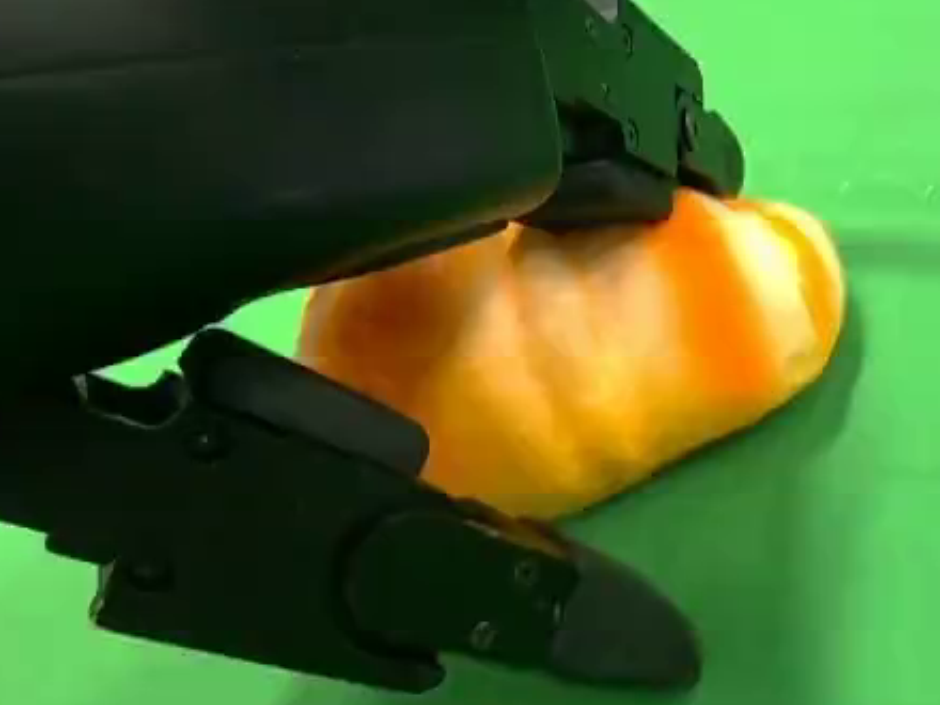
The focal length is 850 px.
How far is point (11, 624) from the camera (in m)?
0.209
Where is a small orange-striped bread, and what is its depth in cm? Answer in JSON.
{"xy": [609, 362], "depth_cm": 13.5}
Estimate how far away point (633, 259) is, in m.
0.135
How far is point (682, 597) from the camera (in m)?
0.129
